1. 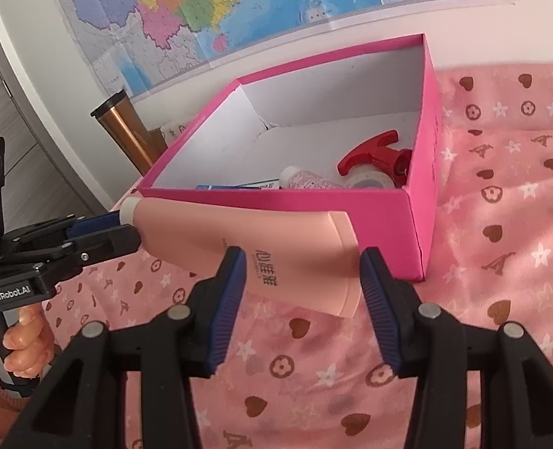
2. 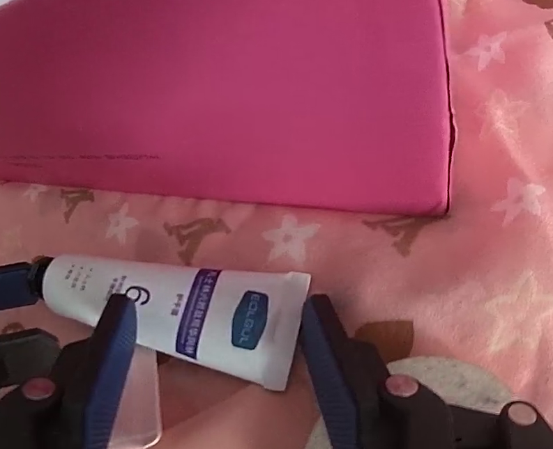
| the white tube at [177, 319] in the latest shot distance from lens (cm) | 12.5 |
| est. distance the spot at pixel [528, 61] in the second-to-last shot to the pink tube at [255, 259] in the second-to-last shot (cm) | 38.7 |
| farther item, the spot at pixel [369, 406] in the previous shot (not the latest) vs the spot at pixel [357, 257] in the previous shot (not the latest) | spot at pixel [369, 406] in the previous shot (not the latest) |
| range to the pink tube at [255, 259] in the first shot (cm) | 13.8 |
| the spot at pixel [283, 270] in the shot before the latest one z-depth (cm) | 13.5 |
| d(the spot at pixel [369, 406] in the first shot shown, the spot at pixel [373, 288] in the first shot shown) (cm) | 12.6 |
